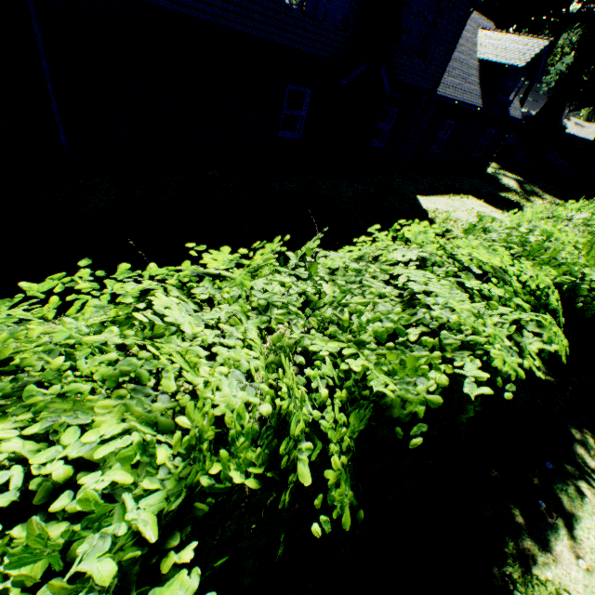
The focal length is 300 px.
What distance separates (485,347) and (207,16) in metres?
10.1

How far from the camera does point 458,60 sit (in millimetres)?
15664

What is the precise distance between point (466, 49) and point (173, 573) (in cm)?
2348

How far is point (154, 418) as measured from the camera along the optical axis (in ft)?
5.19

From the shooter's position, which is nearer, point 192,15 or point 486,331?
point 486,331

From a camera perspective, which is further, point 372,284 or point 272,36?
point 272,36

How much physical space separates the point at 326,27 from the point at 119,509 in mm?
12664

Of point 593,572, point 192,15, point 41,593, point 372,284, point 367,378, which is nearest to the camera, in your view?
point 41,593

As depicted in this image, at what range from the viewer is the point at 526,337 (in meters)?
2.99

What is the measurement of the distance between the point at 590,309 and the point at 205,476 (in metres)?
5.63

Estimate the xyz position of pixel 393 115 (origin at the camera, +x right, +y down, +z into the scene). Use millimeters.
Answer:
(4339, -8195, 13414)

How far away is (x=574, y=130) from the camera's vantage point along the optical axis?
53188 mm

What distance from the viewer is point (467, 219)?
12.1 metres

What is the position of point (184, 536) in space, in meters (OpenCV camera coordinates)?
(-0.51, 1.07, 1.33)

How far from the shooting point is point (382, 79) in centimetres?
1102

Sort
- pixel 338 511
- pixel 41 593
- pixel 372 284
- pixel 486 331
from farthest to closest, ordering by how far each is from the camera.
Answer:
1. pixel 372 284
2. pixel 486 331
3. pixel 338 511
4. pixel 41 593

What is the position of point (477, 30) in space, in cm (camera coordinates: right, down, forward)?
(1087, -1614, 1797)

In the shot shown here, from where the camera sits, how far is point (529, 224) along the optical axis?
18.7 ft

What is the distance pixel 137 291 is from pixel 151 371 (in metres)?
0.85

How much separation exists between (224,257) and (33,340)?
1.36m

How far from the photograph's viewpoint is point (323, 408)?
216 cm

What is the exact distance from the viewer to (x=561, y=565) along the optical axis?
339 cm

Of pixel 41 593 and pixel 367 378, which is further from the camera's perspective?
pixel 367 378
